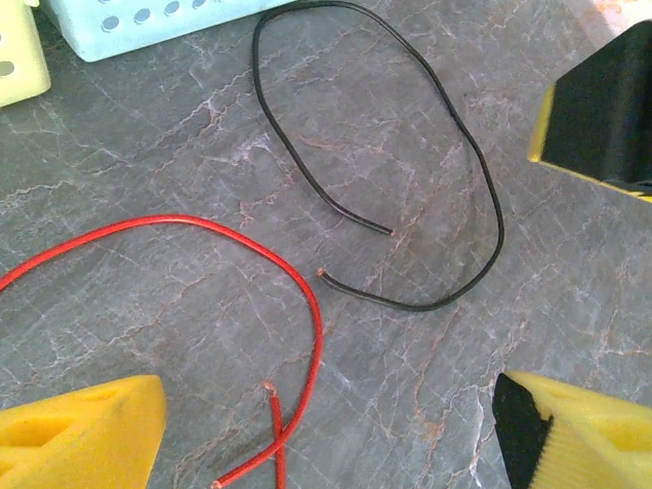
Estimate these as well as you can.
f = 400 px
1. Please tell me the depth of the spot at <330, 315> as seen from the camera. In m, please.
0.191 m
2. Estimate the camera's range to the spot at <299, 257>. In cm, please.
19.4 cm
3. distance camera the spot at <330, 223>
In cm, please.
20.6 cm
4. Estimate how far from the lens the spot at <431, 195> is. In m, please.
0.238 m
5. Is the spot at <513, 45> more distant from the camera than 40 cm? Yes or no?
no
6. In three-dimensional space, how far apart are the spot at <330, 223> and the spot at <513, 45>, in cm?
23.6 cm
